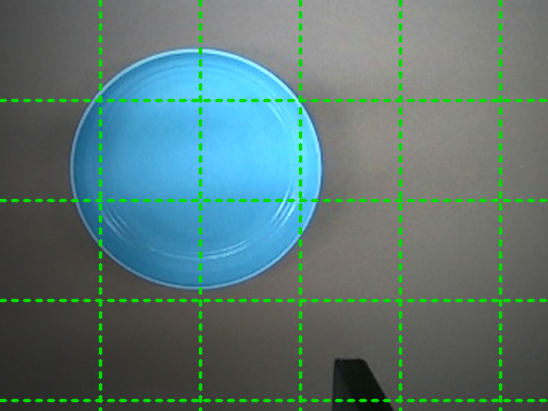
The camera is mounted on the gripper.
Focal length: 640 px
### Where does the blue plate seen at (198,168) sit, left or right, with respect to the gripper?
right

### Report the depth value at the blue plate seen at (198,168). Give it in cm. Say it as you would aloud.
fifty-two centimetres

